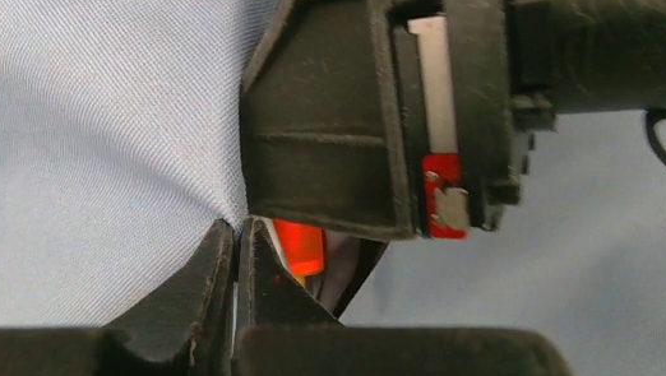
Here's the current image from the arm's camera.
[request] Please tell me the depth of the spot at [619, 267] as seen from the camera. Give it in centimetres. Leave out the unit.
[reply] 26.2
[request] Which is the more distant of the spot at [317, 108] and the spot at [596, 312]?
[reply] spot at [596, 312]
[request] How far off is the spot at [470, 343] from the spot at [438, 89]? Give it in centimetres. Leave out the unit.
[reply] 8.7
[request] I want to know how far the spot at [47, 297] is from the camera. Give it in centimetres. Leave out the unit.
[reply] 18.7
[request] Estimate how far from the lens the spot at [438, 89] is. Give it in centimetres. Leave out the unit.
[reply] 11.7
[request] Ranking the spot at [470, 343] and the spot at [254, 79] by distance from the camera, which comes out farther?
[reply] spot at [254, 79]
[request] How far from the spot at [47, 297] is the spot at [254, 79]? Give it in centimetres. Leave out the unit.
[reply] 11.1
